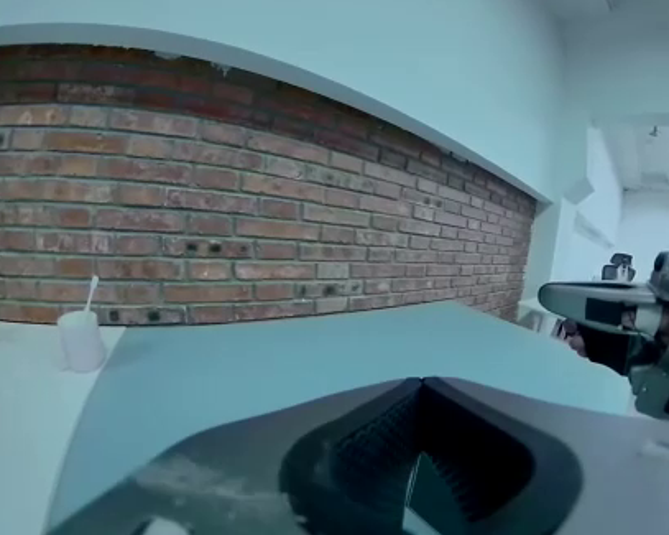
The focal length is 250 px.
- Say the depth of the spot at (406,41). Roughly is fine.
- I'd estimate 55 centimeters.
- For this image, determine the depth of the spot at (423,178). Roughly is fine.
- Estimated at 85 centimeters.
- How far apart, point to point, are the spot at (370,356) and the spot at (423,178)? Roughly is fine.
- It comes to 66 centimeters.
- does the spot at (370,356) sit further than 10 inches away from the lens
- yep
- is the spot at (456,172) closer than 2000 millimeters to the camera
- yep
